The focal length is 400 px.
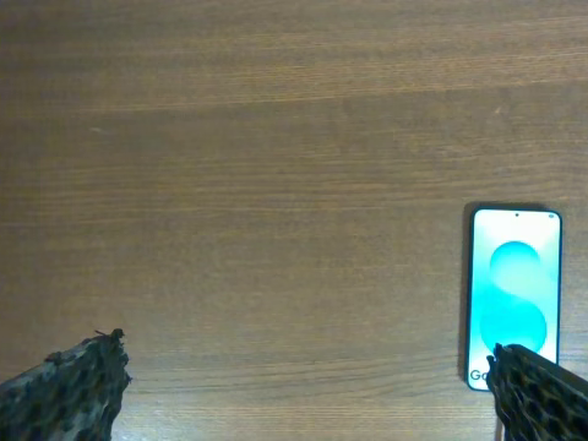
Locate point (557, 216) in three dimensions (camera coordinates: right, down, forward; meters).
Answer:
(0.228, -0.004, 0.329)

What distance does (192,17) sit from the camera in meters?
0.393

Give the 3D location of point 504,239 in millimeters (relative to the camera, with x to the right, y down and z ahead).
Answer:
(182, 16, 335)

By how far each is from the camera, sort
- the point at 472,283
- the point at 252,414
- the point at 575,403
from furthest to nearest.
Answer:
the point at 252,414, the point at 472,283, the point at 575,403

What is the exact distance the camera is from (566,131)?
34.2cm

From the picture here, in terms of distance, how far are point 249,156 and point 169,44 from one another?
138 millimetres

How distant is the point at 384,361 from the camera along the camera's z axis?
1.151ft

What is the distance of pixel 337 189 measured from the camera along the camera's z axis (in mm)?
365

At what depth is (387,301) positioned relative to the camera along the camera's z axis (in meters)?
0.353

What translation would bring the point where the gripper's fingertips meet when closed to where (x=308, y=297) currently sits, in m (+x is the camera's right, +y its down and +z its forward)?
(0.009, 0.036, 0.268)

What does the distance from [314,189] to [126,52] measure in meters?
0.232

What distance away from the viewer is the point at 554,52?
347mm

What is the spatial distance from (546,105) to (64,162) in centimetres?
46.0

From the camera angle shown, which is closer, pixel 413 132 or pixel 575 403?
pixel 575 403

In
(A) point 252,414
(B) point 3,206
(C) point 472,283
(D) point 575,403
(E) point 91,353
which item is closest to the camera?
(D) point 575,403

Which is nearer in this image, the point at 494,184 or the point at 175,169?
the point at 494,184

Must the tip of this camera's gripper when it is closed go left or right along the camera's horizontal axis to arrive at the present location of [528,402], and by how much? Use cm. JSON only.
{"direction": "right", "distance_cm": 4.6}

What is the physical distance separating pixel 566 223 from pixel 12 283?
0.523 m

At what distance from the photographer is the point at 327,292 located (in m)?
0.361

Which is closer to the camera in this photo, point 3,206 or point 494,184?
point 494,184

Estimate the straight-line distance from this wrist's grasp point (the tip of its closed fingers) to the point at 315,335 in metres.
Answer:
0.274

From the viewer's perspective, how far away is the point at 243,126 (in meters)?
0.380

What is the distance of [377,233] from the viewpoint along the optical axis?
0.358 m

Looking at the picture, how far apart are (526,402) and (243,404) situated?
1.064 ft

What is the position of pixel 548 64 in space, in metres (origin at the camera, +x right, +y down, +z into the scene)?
(0.232, -0.142, 0.347)

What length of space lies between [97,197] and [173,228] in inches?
3.25

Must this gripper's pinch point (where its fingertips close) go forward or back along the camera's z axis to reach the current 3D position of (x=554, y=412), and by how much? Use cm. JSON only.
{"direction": "back", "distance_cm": 2.1}
